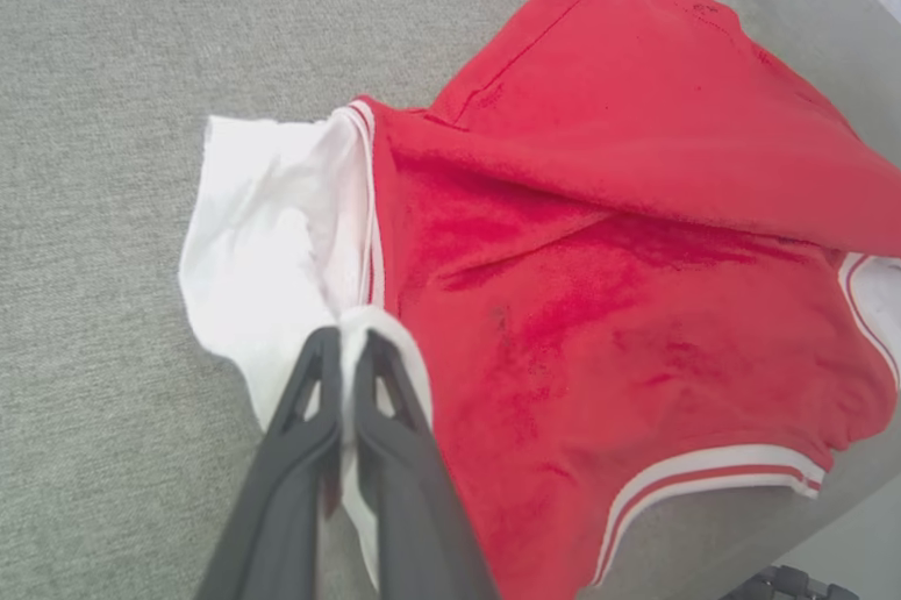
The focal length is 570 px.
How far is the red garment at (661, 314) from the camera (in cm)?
24.8
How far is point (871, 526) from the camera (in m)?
0.764
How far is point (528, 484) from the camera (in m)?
0.186
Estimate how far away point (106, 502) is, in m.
0.161
